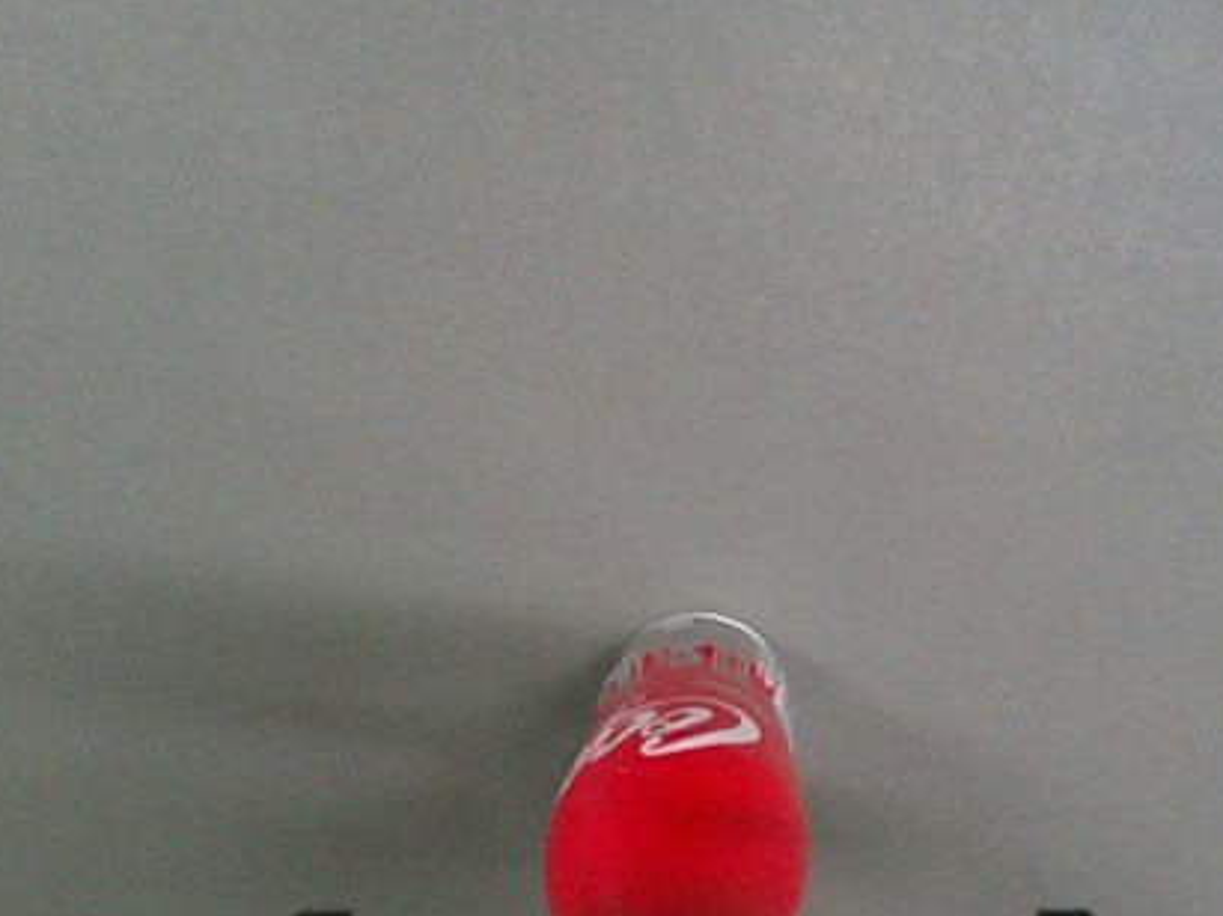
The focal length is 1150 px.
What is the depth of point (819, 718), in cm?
32.8
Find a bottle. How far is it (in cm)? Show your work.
Location: (676, 828)
Edges: (549, 905), (798, 905)
Size in the image = 798 - 549 = 249 px
Actual size ≈ 4.2 cm
Depth = focal length * actual size / size in the image = 1150 * 4.2 / 249 = 19.4 cm
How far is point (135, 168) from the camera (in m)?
0.295
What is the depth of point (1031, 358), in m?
0.314
